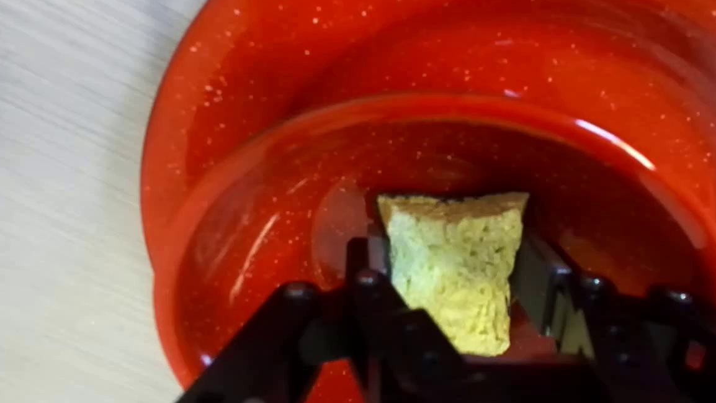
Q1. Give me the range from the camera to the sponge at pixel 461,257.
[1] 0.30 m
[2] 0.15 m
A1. [2]

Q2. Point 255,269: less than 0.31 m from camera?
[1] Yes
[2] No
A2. [1]

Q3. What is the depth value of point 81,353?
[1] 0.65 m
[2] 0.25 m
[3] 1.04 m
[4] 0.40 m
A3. [2]

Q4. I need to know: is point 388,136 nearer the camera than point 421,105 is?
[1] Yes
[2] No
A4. [2]

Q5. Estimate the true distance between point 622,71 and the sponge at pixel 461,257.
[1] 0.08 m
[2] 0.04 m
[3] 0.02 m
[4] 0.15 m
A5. [1]

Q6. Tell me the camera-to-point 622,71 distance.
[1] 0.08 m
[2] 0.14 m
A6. [2]

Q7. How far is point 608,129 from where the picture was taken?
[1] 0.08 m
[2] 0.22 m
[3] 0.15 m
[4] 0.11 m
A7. [3]

